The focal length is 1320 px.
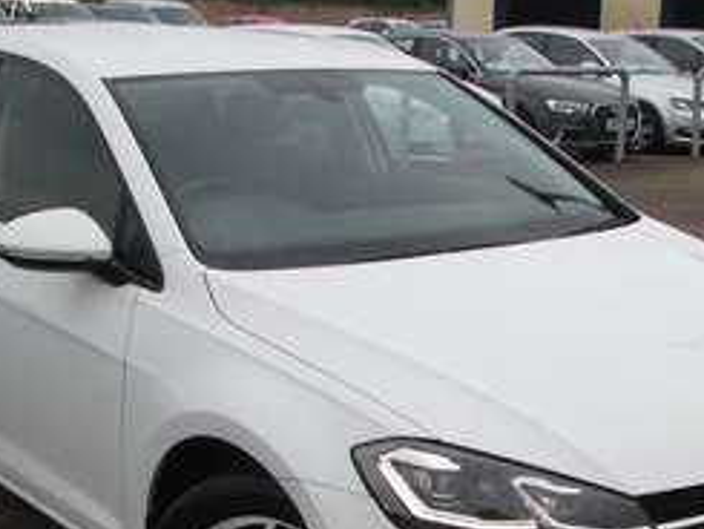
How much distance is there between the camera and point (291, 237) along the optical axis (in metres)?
3.40

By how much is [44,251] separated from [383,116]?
3.99 feet

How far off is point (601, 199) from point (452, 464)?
1766mm

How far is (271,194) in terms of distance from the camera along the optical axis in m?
3.56

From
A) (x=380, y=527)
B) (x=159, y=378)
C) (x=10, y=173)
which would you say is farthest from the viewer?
(x=10, y=173)

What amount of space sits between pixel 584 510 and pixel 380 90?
1999 millimetres

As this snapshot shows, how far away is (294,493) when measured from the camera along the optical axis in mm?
2692

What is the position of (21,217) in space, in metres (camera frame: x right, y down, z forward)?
(-0.88, -0.12, 3.64)

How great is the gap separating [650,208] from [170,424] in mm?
9469

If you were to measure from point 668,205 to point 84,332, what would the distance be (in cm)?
953

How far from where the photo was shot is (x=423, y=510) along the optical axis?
2.52 m

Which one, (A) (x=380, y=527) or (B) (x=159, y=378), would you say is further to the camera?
(B) (x=159, y=378)

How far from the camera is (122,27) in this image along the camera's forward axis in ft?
14.4

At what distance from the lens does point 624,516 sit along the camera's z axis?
2.49 m

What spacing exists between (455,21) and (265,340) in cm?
3479

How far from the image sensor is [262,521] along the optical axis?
2842 mm

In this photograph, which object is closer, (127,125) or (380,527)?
(380,527)

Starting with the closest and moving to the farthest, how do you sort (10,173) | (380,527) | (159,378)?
(380,527)
(159,378)
(10,173)

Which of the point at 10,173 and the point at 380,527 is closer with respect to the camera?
the point at 380,527

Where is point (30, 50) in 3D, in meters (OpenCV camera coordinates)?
(-0.96, -0.64, 4.12)

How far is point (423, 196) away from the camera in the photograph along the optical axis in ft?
12.4

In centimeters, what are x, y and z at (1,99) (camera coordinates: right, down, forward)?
(-106, -50, 418)

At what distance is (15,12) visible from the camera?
29.0 meters
